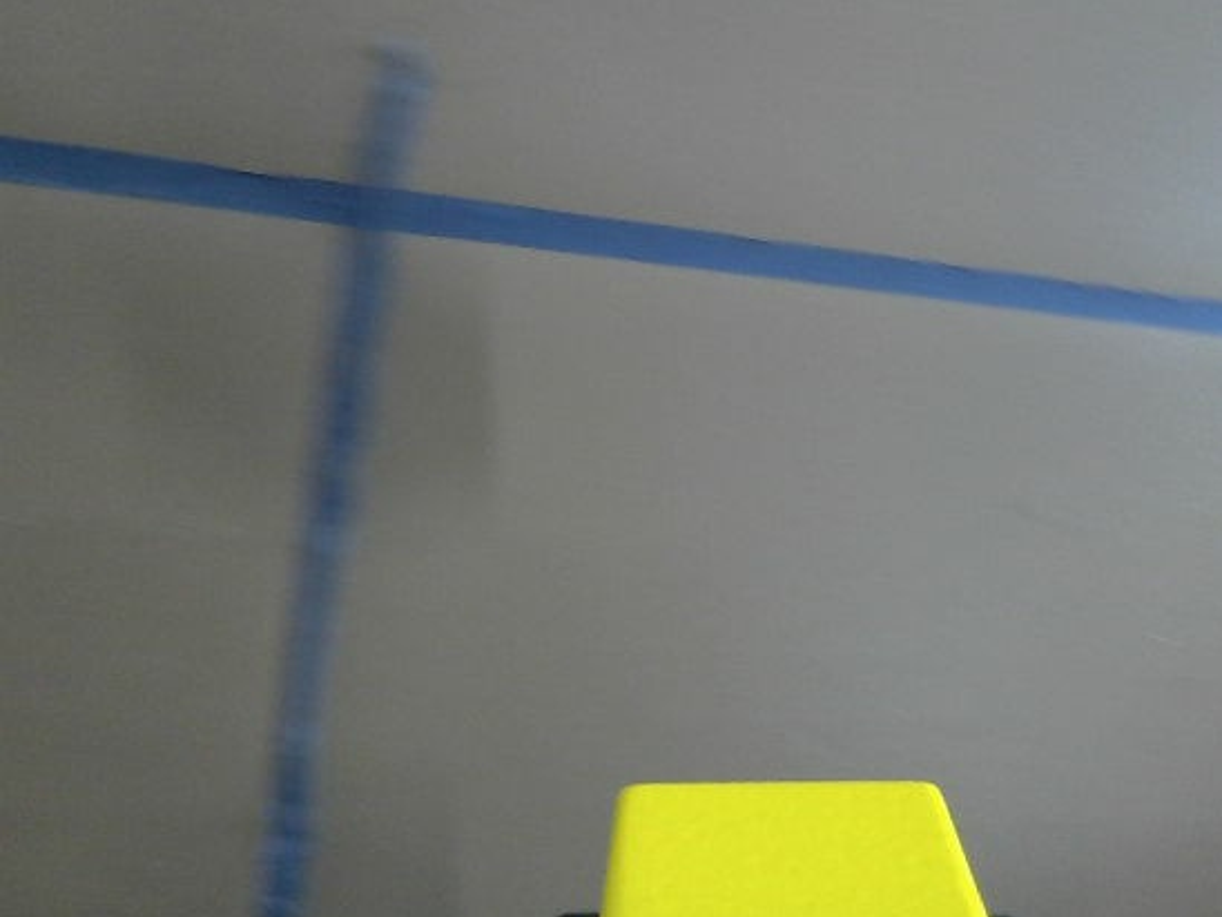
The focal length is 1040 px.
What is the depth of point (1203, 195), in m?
0.290
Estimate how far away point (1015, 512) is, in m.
0.293
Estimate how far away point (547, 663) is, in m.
0.268
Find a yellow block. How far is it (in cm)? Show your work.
Position in the image: (741, 862)
Opposite edges: (609, 861), (966, 861)
Size in the image = 966 - 609 = 357 px
Real size ≈ 4.8 cm
Depth = focal length * real size / size in the image = 1040 * 4.8 / 357 = 14.0 cm
